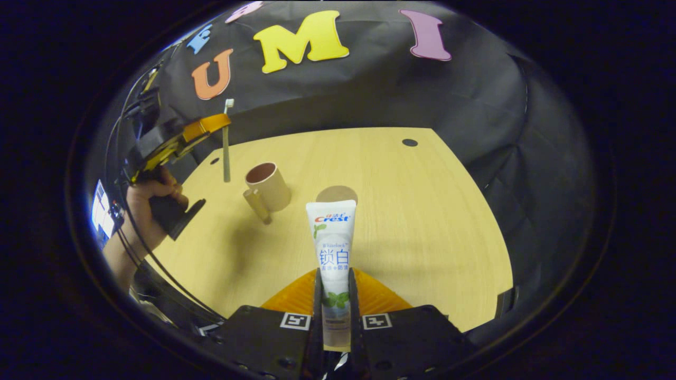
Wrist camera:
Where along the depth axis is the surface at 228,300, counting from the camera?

200mm.

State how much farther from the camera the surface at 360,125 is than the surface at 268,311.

564mm.

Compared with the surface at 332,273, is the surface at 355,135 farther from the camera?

Yes.

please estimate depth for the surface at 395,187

360mm.

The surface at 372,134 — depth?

568mm.

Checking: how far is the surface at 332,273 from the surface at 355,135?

551mm.

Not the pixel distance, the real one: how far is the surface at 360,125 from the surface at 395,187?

402mm.

